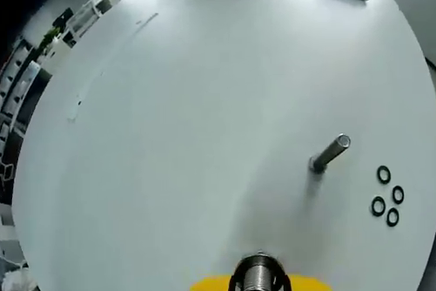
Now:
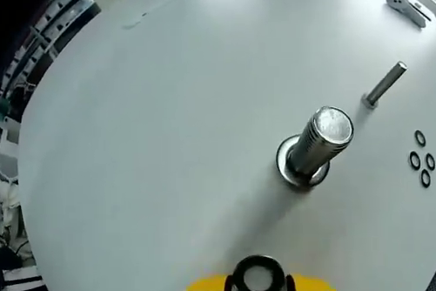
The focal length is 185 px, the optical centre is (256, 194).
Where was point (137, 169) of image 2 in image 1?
[142, 288]
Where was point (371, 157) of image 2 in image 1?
[325, 231]
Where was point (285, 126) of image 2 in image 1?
[238, 235]
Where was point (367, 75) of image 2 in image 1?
[313, 123]
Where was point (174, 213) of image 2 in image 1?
out of view
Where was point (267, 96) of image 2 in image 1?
[213, 207]
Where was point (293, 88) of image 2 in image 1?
[234, 188]
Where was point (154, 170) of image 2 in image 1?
[154, 288]
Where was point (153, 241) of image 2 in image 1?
out of view
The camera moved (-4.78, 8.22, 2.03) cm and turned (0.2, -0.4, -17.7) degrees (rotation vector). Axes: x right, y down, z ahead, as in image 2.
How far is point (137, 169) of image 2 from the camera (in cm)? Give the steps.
In image 1: (142, 288)
Lens distortion: too large to triangulate
Estimated depth ≈ 13.4 cm
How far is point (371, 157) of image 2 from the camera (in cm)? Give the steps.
In image 1: (325, 231)
Lens distortion: too large to triangulate
Estimated depth ≈ 13.3 cm
